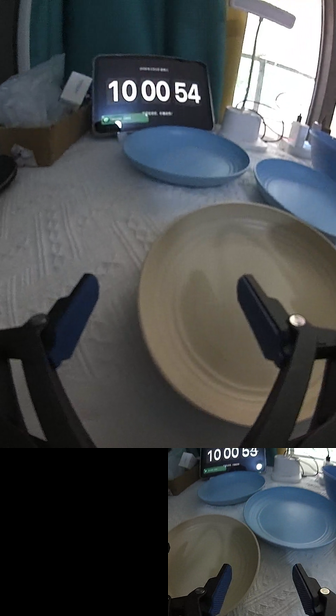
How far is the cream plate at 205,550 from where the picture was taken (cm)? A rough figure will do.
22 cm
I need to know which of the point at 222,579 and the blue plate at 293,517 is farther from the camera.
the blue plate at 293,517
Of the point at 272,529 and the point at 249,560, which sits deeper in the scene?
the point at 272,529
Which one is closer to the lens, the point at 230,518 or the point at 178,601, in this image?
the point at 178,601
Which is the more faraway one, the point at 174,475 or the point at 248,516?
the point at 174,475
how far is it the point at 174,475 to the blue plate at 293,517
Measure in cm. A rough figure will do.
40 cm
need distance the point at 249,560 to the cream plate at 205,550
Measure in cm. A rough figure will do.
9 cm
